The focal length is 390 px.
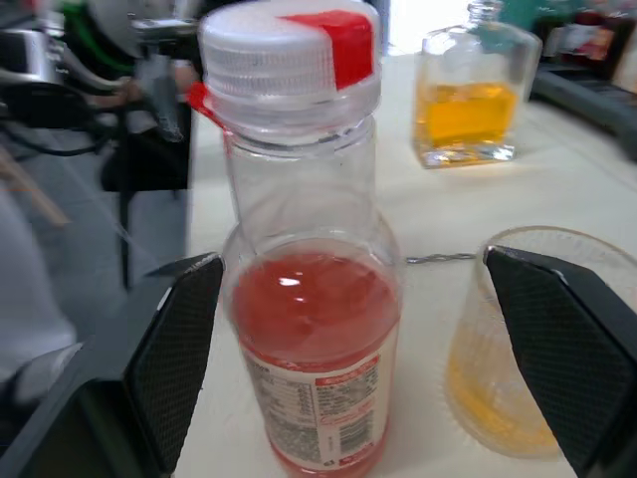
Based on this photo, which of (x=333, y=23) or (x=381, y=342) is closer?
(x=333, y=23)

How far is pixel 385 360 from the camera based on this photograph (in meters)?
0.14

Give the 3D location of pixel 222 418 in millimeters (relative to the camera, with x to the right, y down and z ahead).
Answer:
(-53, 99, 210)

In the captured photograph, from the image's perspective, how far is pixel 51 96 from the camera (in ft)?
0.98

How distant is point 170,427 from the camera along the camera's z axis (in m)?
0.07

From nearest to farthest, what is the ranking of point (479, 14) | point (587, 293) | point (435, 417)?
1. point (587, 293)
2. point (435, 417)
3. point (479, 14)

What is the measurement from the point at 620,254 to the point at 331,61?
0.16 m

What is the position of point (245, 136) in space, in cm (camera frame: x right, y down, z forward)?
(-1.7, -2.3, 9.0)

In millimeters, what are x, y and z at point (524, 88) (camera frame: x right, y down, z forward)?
(185, -134, 352)

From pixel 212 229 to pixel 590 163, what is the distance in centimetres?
36.9

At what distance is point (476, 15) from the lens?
335 millimetres

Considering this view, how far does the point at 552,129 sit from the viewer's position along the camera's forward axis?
1.446 feet

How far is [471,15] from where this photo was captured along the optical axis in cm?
33.6

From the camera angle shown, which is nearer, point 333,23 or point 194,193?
point 333,23

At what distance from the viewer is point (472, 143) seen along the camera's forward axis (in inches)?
15.05

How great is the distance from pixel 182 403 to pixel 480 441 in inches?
7.00

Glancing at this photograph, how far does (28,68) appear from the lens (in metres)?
0.29

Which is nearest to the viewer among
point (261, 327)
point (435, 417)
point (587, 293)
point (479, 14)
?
point (587, 293)

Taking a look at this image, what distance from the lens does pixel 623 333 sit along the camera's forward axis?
0.203 ft

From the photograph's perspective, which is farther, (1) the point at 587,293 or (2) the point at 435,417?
(2) the point at 435,417

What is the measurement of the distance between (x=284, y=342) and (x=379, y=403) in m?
0.06

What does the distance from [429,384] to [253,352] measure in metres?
0.13

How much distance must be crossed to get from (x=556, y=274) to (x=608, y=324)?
0.048 feet
